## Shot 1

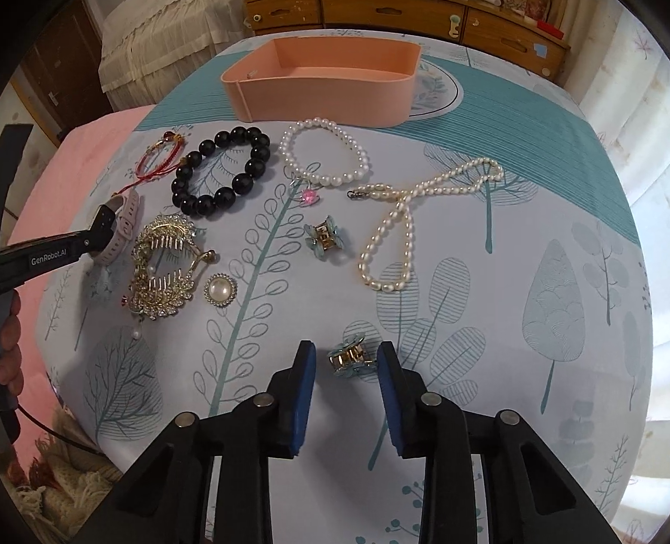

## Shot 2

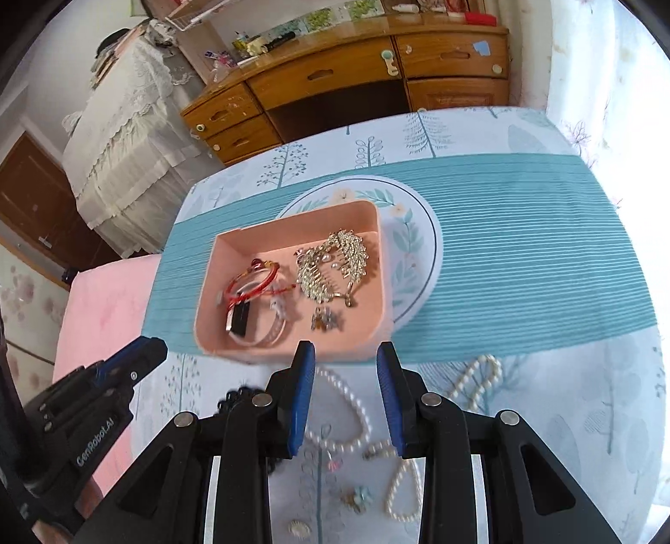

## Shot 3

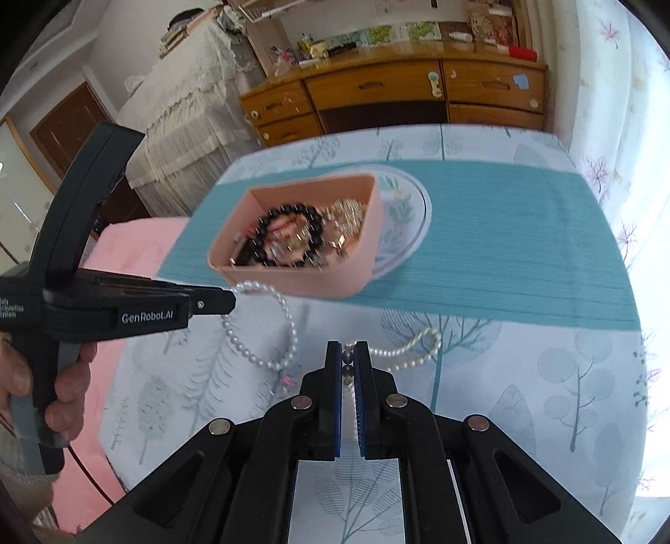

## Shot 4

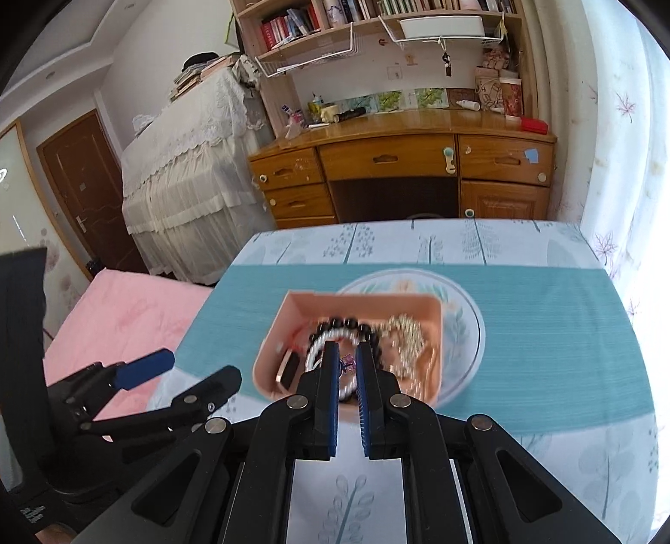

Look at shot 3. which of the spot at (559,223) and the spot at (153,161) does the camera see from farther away spot at (153,161)
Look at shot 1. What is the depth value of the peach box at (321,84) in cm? 16.4
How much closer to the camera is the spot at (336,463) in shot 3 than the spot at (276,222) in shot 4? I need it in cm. 110.0
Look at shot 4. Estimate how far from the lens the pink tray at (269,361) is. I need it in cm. 26.3
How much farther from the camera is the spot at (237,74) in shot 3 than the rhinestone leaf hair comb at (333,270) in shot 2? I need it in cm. 70.5
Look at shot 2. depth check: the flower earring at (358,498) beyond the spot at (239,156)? no
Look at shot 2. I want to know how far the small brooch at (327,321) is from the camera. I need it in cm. 22.0
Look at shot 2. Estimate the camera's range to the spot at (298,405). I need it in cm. 7.9
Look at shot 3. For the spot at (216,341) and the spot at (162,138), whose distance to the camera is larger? spot at (162,138)
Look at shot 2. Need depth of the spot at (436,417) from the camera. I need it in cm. 6.6
